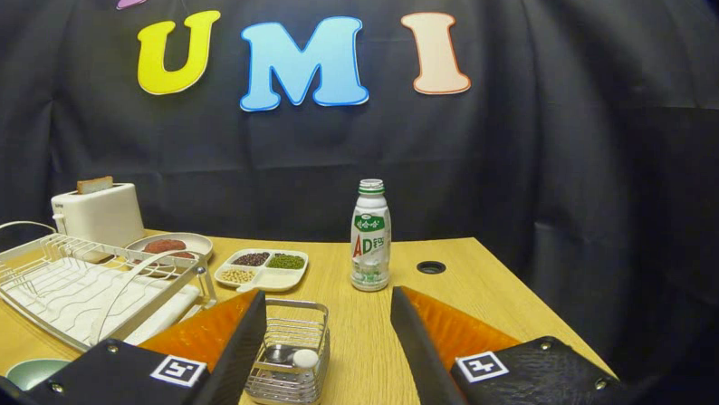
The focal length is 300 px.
Which sits closer to the camera, the surface at (549, 216) or the glossy plastic bottle at (371, 238), in this frame? Answer in JSON.
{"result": "glossy plastic bottle at (371, 238)"}
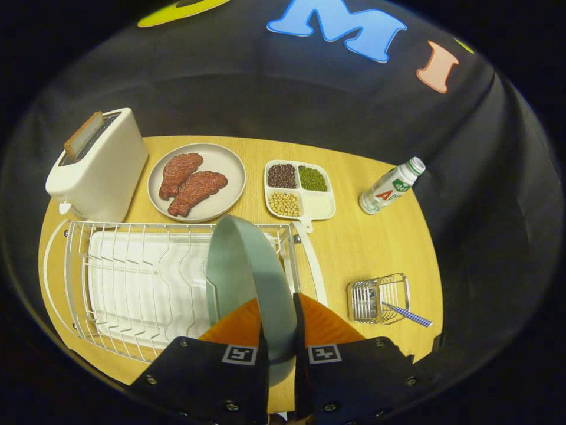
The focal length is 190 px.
Which sits closer to the camera, the small bottle at (392, 186) or the surface at (142, 136), in this frame? Answer in JSON.
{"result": "small bottle at (392, 186)"}
